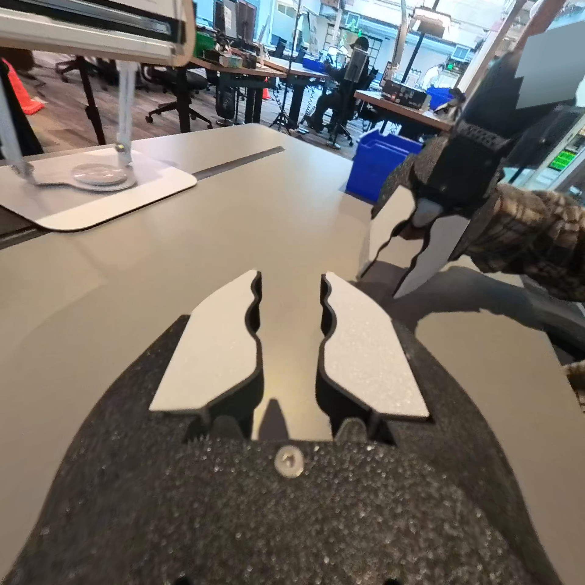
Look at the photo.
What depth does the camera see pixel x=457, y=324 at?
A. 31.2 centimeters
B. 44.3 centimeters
A
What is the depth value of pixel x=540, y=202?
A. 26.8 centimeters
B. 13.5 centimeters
A
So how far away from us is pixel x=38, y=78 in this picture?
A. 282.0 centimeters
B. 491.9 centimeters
A
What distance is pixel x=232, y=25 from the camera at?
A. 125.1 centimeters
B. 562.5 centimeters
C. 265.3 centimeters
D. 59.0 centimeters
C
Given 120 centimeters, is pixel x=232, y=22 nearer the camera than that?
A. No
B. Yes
A
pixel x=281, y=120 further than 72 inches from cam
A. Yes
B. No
A
